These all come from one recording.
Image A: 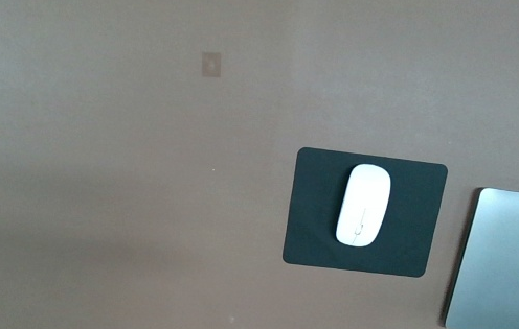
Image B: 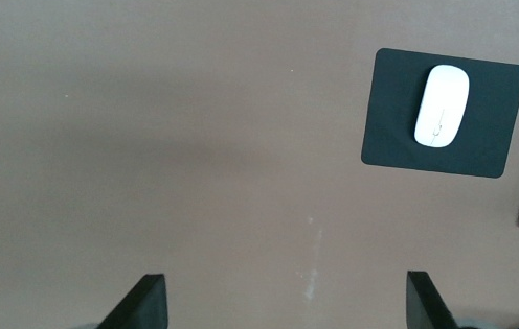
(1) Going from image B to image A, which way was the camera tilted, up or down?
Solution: up
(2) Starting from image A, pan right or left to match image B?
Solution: left
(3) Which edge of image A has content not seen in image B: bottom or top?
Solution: top
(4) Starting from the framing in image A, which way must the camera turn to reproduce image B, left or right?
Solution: left
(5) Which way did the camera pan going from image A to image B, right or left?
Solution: left
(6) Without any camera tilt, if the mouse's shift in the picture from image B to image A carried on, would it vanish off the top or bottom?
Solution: bottom
